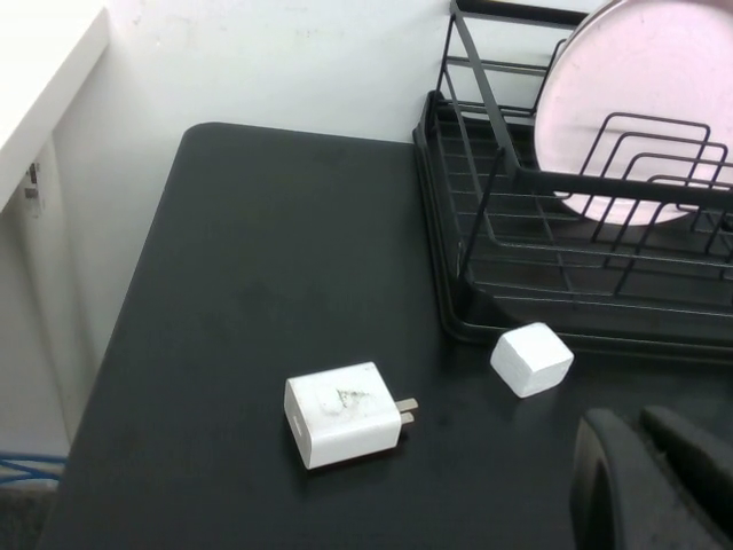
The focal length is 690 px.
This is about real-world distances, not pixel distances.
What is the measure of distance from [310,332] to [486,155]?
11.78 inches

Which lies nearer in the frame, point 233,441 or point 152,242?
point 233,441

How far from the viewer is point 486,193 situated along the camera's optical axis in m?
0.443

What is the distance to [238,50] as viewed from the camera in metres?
0.667

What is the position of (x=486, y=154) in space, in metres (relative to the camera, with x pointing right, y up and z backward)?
(0.119, 0.125, -0.663)

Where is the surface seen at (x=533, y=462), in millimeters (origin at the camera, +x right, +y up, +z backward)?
(98, -101, -397)

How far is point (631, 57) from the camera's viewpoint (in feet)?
1.761

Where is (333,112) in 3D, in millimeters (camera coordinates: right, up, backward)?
(-29, 177, -710)

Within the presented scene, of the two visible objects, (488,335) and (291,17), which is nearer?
(488,335)

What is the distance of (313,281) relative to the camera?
49.8cm

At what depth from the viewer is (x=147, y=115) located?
705mm

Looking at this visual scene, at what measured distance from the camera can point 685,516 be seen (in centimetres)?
7.9

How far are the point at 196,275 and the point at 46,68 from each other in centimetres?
22.1

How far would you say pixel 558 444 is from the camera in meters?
0.410

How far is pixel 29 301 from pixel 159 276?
41.1 centimetres

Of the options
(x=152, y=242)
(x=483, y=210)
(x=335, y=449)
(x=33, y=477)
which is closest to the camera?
(x=335, y=449)

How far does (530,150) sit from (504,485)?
1.258 feet

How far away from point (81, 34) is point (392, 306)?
367mm

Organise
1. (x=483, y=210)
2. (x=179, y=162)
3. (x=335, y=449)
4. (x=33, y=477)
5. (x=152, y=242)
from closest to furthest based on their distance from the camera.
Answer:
(x=335, y=449), (x=483, y=210), (x=152, y=242), (x=179, y=162), (x=33, y=477)

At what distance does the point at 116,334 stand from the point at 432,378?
0.199 metres

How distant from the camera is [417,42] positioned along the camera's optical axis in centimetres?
66.8

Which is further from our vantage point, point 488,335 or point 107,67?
point 107,67

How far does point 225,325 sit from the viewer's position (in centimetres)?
45.0
